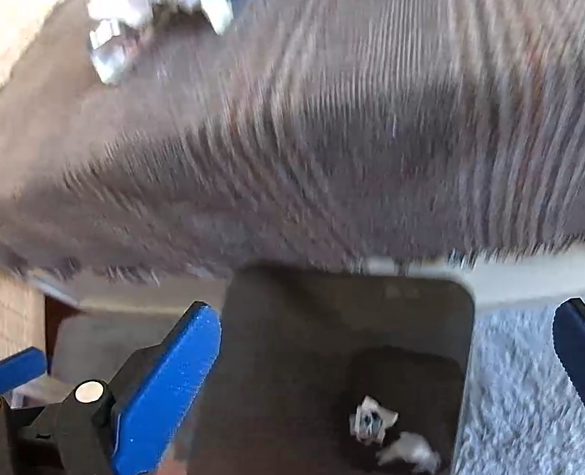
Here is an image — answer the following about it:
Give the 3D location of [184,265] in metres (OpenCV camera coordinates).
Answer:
(-0.089, 0.024, 0.334)

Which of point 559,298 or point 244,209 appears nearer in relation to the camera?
point 244,209

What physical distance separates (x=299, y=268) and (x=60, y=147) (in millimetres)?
195

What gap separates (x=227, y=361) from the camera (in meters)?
0.310

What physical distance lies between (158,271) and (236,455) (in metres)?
0.167

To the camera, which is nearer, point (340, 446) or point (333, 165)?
point (333, 165)

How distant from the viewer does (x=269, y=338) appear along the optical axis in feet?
0.989

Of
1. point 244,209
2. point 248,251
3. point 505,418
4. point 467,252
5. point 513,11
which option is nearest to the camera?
point 513,11

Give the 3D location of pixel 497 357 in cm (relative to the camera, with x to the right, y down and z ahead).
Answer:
(22.4, 14.2, 41.6)

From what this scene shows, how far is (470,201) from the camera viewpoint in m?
0.191

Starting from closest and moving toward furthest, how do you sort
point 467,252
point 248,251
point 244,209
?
point 244,209 → point 467,252 → point 248,251

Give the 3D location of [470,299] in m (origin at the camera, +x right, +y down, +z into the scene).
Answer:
(0.110, 0.041, 0.243)

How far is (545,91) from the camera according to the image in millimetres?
118

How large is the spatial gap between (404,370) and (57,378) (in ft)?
2.546

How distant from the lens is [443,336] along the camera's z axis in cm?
24.2

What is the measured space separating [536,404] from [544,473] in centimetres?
8.4

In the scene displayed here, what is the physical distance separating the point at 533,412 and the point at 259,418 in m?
0.301

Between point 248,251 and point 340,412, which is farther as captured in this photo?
point 248,251

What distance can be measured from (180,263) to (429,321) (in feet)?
0.639

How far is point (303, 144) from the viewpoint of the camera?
0.166 metres

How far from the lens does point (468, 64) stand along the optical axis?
128mm

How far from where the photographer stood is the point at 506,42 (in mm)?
124

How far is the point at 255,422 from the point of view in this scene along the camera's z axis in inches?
10.99
